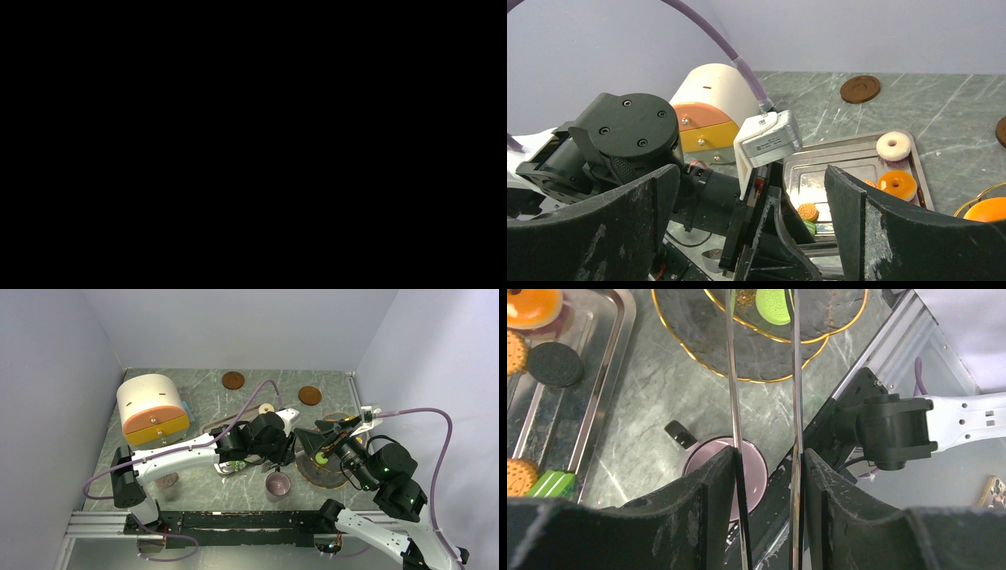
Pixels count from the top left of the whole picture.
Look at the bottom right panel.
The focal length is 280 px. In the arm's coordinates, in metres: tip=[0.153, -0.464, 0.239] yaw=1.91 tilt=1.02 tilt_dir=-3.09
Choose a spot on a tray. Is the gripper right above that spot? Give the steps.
Tray: at (604, 391)
Going straight down, the gripper lands at: (701, 443)
Error right in the picture: about -0.108 m
Error up in the picture: about 0.056 m
Picture right, in the arm's axes = (cos(yaw), sin(yaw)) = (cos(1.91), sin(1.91)) = (-0.333, 0.943)
Picture up, in the arm's axes = (-sin(yaw), cos(yaw)) = (-0.943, -0.333)
Move = error right * picture right + error up * picture up = -0.108 * (-0.333, 0.943) + 0.056 * (-0.943, -0.333) = (-0.017, -0.120) m
Target = tip + move = (0.153, -0.464) + (-0.017, -0.120) = (0.136, -0.584) m
Length of the move = sqrt((-0.017)^2 + (-0.120)^2) = 0.121 m
Lined up (within 0.02 m)? 0.121 >= 0.02, so no
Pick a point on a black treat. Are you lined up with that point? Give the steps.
Black treat: at (554, 364)
Going straight down, the gripper lands at: (701, 443)
Error right in the picture: about -0.152 m
Error up in the picture: about 0.080 m
Picture right, in the arm's axes = (cos(yaw), sin(yaw)) = (cos(1.91), sin(1.91)) = (-0.333, 0.943)
Picture up, in the arm's axes = (-sin(yaw), cos(yaw)) = (-0.943, -0.333)
Move = error right * picture right + error up * picture up = -0.152 * (-0.333, 0.943) + 0.080 * (-0.943, -0.333) = (-0.025, -0.170) m
Target = tip + move = (0.153, -0.464) + (-0.025, -0.170) = (0.128, -0.634) m
Length of the move = sqrt((-0.025)^2 + (-0.170)^2) = 0.172 m
Lined up (within 0.02 m)? 0.172 >= 0.02, so no
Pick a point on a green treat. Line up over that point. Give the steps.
Green treat: at (774, 300)
Going straight down, the gripper lands at: (701, 443)
Error right in the picture: about 0.044 m
Error up in the picture: about 0.138 m
Picture right, in the arm's axes = (cos(yaw), sin(yaw)) = (cos(1.91), sin(1.91)) = (-0.333, 0.943)
Picture up, in the arm's axes = (-sin(yaw), cos(yaw)) = (-0.943, -0.333)
Move = error right * picture right + error up * picture up = 0.044 * (-0.333, 0.943) + 0.138 * (-0.943, -0.333) = (-0.145, -0.004) m
Target = tip + move = (0.153, -0.464) + (-0.145, -0.004) = (0.008, -0.468) m
Length of the move = sqrt((-0.145)^2 + (-0.004)^2) = 0.145 m
Lined up already (within 0.02 m)? 0.145 >= 0.02, so no
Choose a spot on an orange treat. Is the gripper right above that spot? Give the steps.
Orange treat: at (529, 294)
Going straight down, the gripper lands at: (701, 443)
Error right in the picture: about -0.168 m
Error up in the picture: about 0.140 m
Picture right, in the arm's axes = (cos(yaw), sin(yaw)) = (cos(1.91), sin(1.91)) = (-0.333, 0.943)
Picture up, in the arm's axes = (-sin(yaw), cos(yaw)) = (-0.943, -0.333)
Move = error right * picture right + error up * picture up = -0.168 * (-0.333, 0.943) + 0.140 * (-0.943, -0.333) = (-0.076, -0.205) m
Target = tip + move = (0.153, -0.464) + (-0.076, -0.205) = (0.077, -0.669) m
Length of the move = sqrt((-0.076)^2 + (-0.205)^2) = 0.219 m
Lined up (within 0.02 m)? 0.219 >= 0.02, so no
